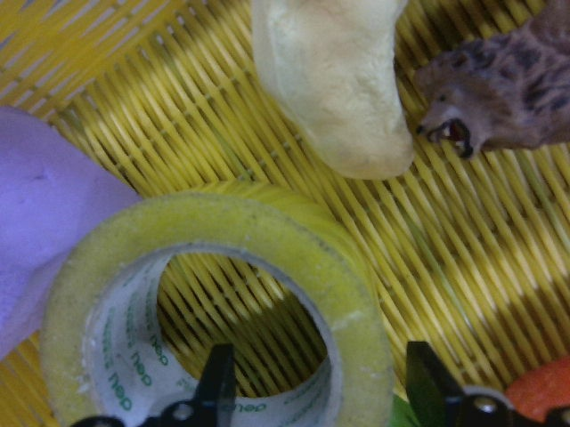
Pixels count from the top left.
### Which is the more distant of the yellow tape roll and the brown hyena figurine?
yellow tape roll

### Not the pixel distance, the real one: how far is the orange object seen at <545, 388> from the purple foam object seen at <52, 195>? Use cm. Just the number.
17.7

